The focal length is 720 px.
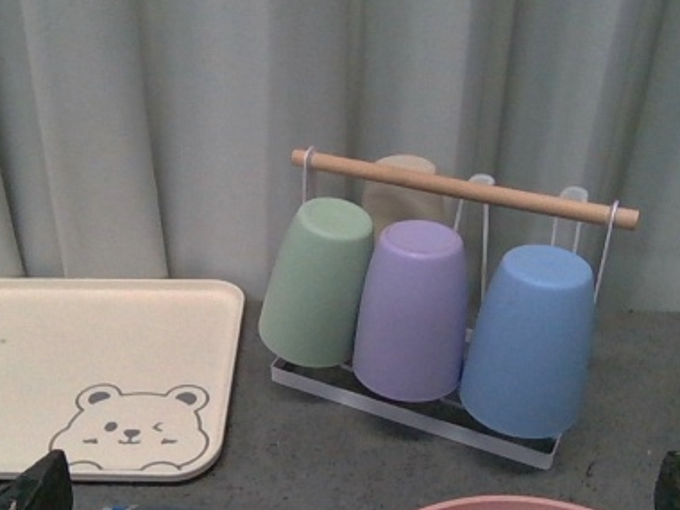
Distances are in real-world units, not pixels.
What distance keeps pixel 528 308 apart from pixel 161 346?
1.120 ft

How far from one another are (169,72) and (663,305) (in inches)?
20.77

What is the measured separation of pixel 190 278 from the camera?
723 millimetres

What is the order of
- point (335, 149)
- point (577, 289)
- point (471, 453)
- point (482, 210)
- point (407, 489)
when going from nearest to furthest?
point (577, 289)
point (407, 489)
point (471, 453)
point (482, 210)
point (335, 149)

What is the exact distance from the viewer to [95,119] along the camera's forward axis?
2.009 feet

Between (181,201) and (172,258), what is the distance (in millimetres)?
68

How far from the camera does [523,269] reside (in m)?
0.432

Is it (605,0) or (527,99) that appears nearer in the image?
(605,0)

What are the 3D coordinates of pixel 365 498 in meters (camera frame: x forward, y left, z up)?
(0.477, -0.018, -0.166)

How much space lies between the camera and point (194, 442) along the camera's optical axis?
512mm

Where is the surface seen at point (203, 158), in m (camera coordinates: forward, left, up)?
(0.652, 0.125, 0.088)

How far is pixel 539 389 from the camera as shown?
44.1cm

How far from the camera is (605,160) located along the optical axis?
26.12 inches

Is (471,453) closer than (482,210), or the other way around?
(471,453)

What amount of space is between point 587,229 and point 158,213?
1.272 ft

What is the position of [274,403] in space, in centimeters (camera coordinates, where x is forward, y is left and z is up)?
(56.7, 5.3, -12.0)

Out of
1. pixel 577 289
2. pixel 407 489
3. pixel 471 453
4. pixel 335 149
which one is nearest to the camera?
pixel 577 289

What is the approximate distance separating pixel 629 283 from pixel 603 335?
81 millimetres

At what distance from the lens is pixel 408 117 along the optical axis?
0.641 meters

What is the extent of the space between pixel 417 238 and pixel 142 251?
336 millimetres

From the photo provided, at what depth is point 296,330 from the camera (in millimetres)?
507

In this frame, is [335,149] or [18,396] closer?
[18,396]

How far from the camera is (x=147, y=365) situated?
0.598 meters
